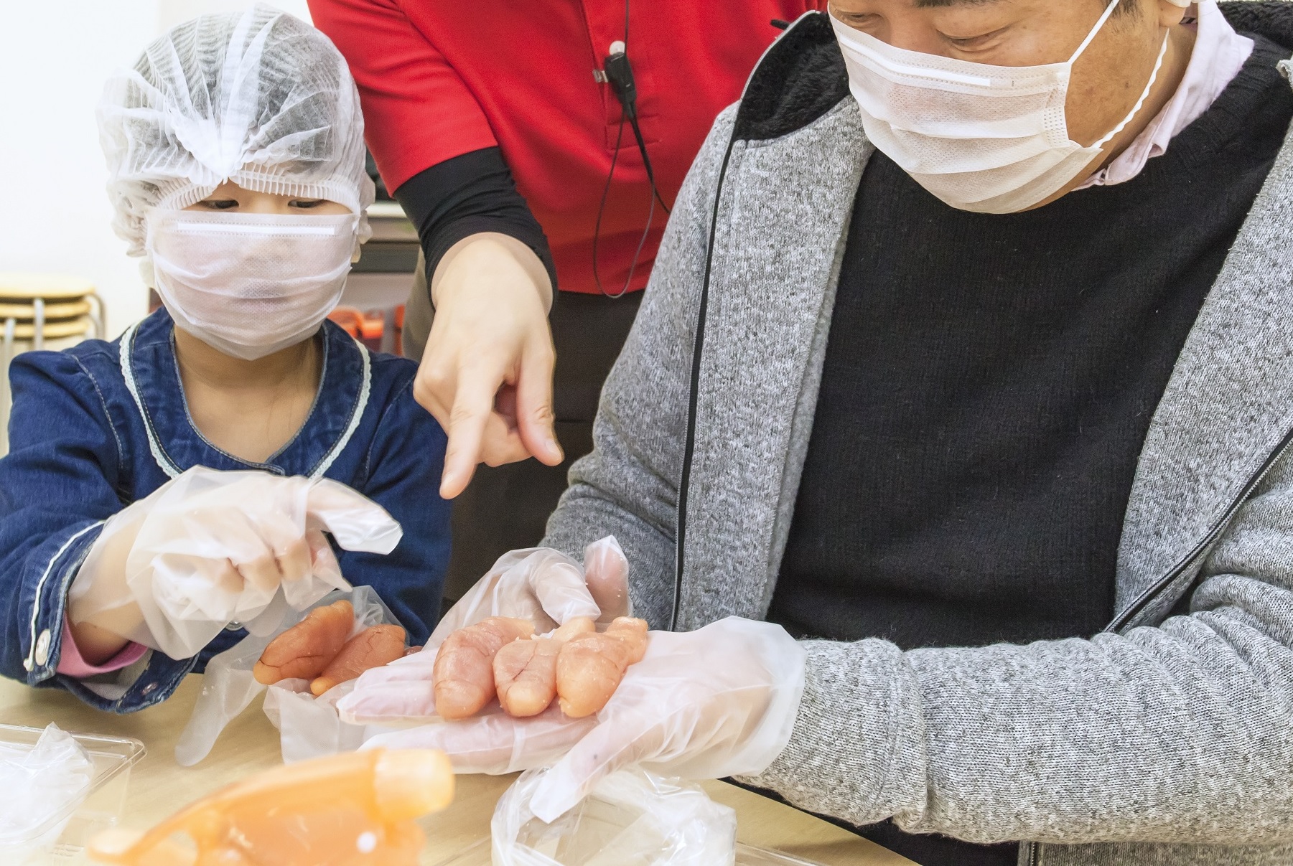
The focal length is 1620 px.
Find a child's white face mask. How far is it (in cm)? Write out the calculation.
Location: (250, 275)
Opposite edges: (154, 273), (345, 275)
Size in pixels = √((345 - 154)² + (275 - 273)²) = 191 px
Physical size ≈ 11.5 cm
Depth = focal length × physical size / size in pixels = 1620 × 11.5 / 191 = 97.5 cm
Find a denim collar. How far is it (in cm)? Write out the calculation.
Location: (195, 449)
Opposite edges: (131, 394), (361, 415)
Size in pixels = √((361 - 131)² + (415 - 394)²) = 231 px
Physical size ≈ 14.6 cm
Depth = focal length × physical size / size in pixels = 1620 × 14.6 / 231 = 102.4 cm
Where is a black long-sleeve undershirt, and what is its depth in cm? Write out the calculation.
Location: (469, 207)
Opposite edges: (397, 189), (542, 227)
Size in pixels = √((542 - 397)² + (227 - 189)²) = 150 px
Physical size ≈ 9.4 cm
Depth = focal length × physical size / size in pixels = 1620 × 9.4 / 150 = 101.5 cm
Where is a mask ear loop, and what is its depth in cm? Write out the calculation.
Location: (1139, 101)
Opposite edges: (1102, 149), (1170, 35)
Size in pixels = √((1170 - 1102)² + (149 - 35)²) = 133 px
Physical size ≈ 6.6 cm
Depth = focal length × physical size / size in pixels = 1620 × 6.6 / 133 = 80.4 cm
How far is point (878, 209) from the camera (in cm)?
90.5
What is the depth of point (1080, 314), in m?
0.862
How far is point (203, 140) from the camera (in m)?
0.968
